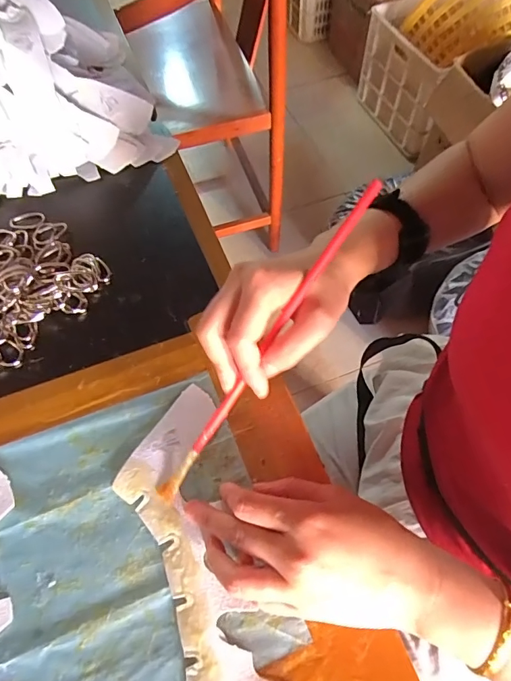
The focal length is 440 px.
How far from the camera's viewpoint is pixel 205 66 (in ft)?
3.525

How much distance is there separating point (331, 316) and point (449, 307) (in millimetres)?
759

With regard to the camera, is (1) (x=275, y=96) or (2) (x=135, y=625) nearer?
(2) (x=135, y=625)

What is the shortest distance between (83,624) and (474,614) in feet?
0.790

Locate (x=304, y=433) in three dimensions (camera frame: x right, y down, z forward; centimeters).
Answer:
(3.9, 7.3, 33.7)

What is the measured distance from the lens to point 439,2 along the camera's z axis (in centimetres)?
136.1

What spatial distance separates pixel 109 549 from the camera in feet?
0.983

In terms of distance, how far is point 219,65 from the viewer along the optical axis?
1.126m

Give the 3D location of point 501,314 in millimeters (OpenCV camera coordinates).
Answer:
(137, -14, 241)

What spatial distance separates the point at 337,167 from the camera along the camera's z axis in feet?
5.438

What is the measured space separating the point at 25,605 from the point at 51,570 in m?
0.024

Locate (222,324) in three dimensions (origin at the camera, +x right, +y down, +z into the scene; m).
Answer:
(-0.021, -0.010, 0.278)

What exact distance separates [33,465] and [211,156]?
1.286m

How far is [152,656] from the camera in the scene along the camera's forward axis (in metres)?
0.269

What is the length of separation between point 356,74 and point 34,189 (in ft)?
5.750

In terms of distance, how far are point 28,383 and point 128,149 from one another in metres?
0.272

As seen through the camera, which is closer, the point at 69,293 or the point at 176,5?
the point at 69,293

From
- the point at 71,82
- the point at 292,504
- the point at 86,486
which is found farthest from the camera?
the point at 71,82

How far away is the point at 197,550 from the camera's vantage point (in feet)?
0.968

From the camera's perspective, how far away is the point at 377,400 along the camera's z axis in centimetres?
48.9

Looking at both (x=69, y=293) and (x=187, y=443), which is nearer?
(x=187, y=443)

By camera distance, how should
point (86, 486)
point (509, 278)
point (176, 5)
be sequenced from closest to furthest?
point (509, 278)
point (86, 486)
point (176, 5)

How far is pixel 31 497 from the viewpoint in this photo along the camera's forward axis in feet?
1.036
